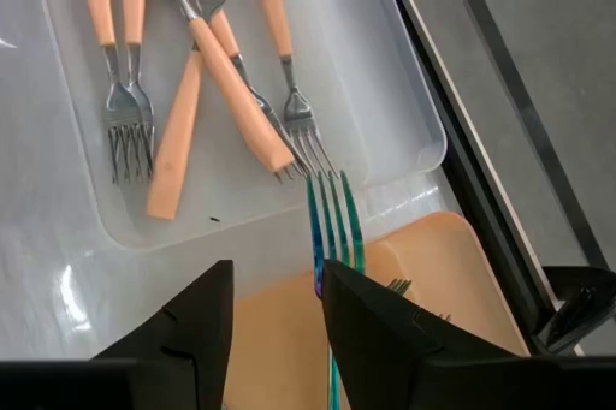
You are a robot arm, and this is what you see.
What movement along the gripper's own three axes takes its tips to the white tray seen at 360,76, in millimetres? Number only. Use signs: + is right and down and forward.

[66, -51, 195]

Is the gripper going to be short of the fork seen at 122,108 even after moving 340 millimeters in the direction it points?

No.

Is the robot's tool lined up with the fork seen at 122,108, allowing 49 millimeters of error?

No.

